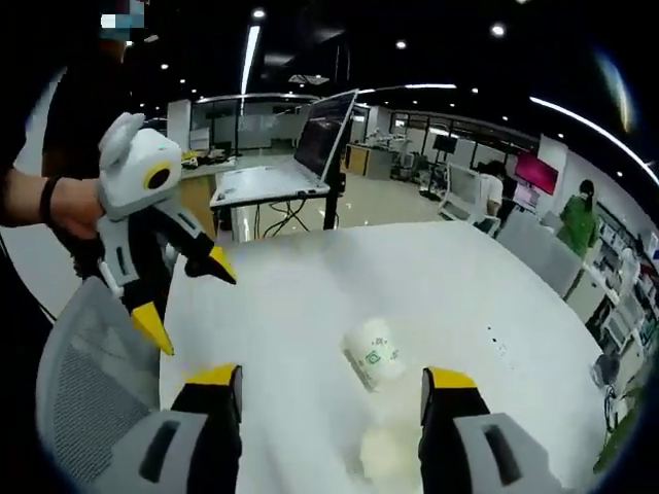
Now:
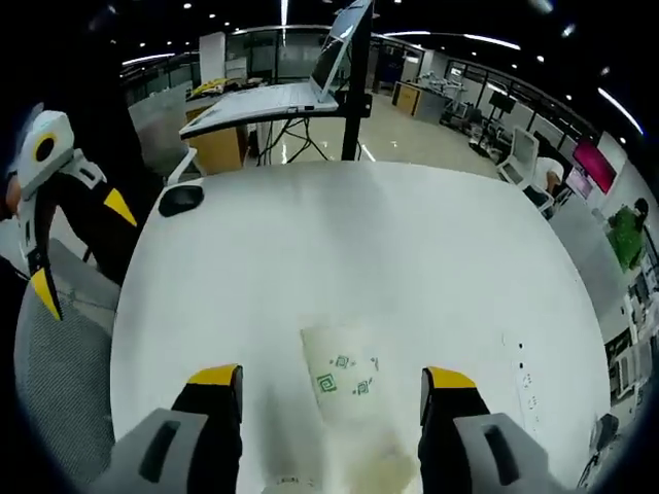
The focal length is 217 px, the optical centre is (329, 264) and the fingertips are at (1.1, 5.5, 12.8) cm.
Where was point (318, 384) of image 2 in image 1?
[366, 360]
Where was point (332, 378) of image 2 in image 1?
[376, 352]
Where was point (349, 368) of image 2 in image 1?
[384, 345]
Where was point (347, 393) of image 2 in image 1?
[387, 360]
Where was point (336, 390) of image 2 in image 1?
[380, 360]
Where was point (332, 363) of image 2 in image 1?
[373, 343]
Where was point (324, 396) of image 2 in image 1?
[373, 367]
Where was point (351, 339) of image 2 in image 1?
[380, 329]
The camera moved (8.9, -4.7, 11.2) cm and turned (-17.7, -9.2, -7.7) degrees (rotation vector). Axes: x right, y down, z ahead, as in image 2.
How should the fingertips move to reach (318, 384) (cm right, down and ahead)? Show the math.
Match in image 1: (366, 360)
Lens distortion: significant, but it mostly cancels in the depth
Corrected for the turn = (366, 360) rotated by (17.7, 9.2, 7.7) degrees = (390, 295)
Shift in y = 295 - 384 = -89 px
Pixels from centre = 295 - 264 = 31 px
Depth = (focal length * move down - pixels from centre * move ahead) / shift = (217 * (-4.7) - 31 * 11.2) / (-89) = (-1019.9 - 347.2) / (-89) = -1367.1 / (-89) = 15.4 cm
Right of the camera ≈ -0.9 cm
Down from the camera ≈ 9.6 cm
From the fingertips = (right, down, depth) - fingertips = (-0.9, 9.6, 15.4) - (1.1, 5.5, 12.8) = (-2.0, 4.1, 2.6) cm
Between the fingers? no
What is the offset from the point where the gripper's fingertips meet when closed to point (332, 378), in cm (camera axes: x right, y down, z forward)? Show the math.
Match in image 1: (376, 352)
Lens distortion: small
Corrected for the turn = (376, 352) rotated by (17.7, 9.2, 7.7) degrees = (401, 290)
Shift in y = 290 - 378 = -88 px
Pixels from centre = 290 - 264 = 26 px
Depth = (focal length * move down - pixels from centre * move ahead) / shift = (217 * (-4.7) - 26 * 11.2) / (-88) = (-1019.9 - 291.2) / (-88) = -1311.1 / (-88) = 14.9 cm
Right of the camera ≈ 0.2 cm
Down from the camera ≈ 8.7 cm
From the fingertips = (right, down, depth) - fingertips = (0.2, 8.7, 14.9) - (1.1, 5.5, 12.8) = (-0.9, 3.2, 2.1) cm
Between the fingers? no
